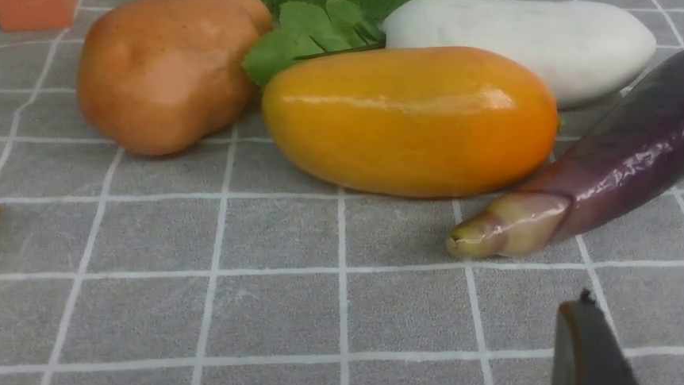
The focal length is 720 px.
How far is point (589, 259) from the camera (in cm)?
28.3
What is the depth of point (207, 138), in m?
0.33
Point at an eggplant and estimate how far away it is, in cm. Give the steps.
Pixel: (667, 126)
Endpoints: (578, 140), (633, 209)
Size in pixels = √((633 - 578)² + (209 - 140)²) = 88 px
Physical size ≈ 3.4 cm
Depth = focal length · physical size / size in pixels = 720 · 3.4 / 88 = 27.8 cm
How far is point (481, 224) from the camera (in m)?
0.26
